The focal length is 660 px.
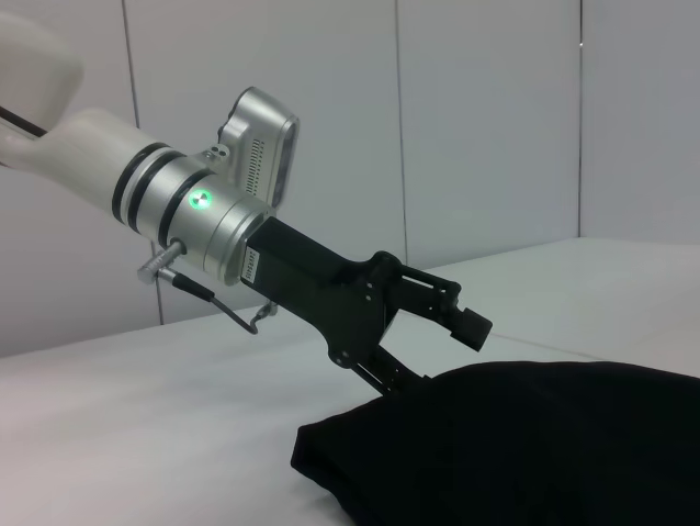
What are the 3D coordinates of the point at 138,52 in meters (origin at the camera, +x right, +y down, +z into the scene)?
(-0.249, -0.249, 0.795)

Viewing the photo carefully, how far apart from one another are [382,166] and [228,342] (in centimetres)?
41.6

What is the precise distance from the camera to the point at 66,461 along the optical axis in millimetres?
438

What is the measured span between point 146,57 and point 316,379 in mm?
470

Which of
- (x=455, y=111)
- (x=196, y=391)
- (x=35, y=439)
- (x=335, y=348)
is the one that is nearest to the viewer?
(x=335, y=348)

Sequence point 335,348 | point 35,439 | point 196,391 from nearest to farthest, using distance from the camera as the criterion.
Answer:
point 335,348 < point 35,439 < point 196,391

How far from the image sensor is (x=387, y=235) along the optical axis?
3.338 feet

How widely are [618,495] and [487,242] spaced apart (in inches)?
32.37

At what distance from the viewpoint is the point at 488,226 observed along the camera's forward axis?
112.2cm

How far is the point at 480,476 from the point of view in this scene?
0.35 m

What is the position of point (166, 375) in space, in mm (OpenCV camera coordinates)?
(-165, 100, 600)

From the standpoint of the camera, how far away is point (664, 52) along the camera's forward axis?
104.4 cm

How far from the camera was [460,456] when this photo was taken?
1.215 feet

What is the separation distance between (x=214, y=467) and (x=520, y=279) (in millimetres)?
597

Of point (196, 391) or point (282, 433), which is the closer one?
point (282, 433)

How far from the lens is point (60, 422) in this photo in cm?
50.7

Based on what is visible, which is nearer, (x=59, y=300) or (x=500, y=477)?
(x=500, y=477)

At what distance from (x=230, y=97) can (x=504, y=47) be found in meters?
0.48

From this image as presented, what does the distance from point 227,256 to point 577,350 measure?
1.113ft

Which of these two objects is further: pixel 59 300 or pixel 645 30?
pixel 645 30

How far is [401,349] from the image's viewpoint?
24.71 inches

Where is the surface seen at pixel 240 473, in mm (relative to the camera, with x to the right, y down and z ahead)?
(-66, 127, 403)

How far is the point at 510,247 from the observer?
1154 millimetres
